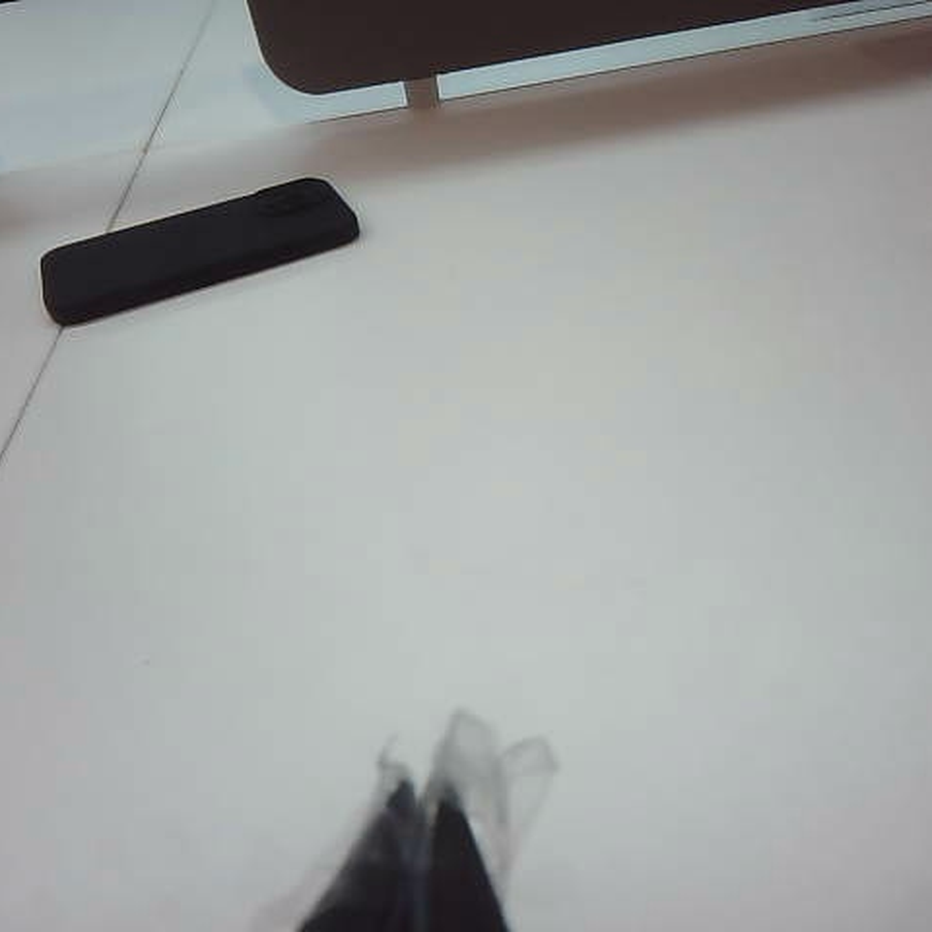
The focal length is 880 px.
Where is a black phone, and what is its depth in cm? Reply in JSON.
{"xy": [123, 270], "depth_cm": 45.5}
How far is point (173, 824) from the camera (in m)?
0.223
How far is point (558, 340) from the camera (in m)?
0.375
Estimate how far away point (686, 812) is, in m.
0.208
